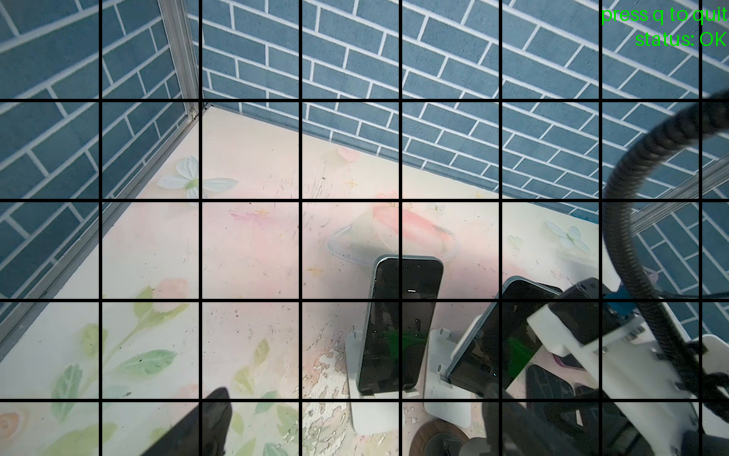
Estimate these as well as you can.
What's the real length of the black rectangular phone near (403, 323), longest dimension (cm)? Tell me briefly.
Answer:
around 14.7 centimetres
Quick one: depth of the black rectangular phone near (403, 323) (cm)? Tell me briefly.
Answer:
Estimated at 25.6 centimetres.
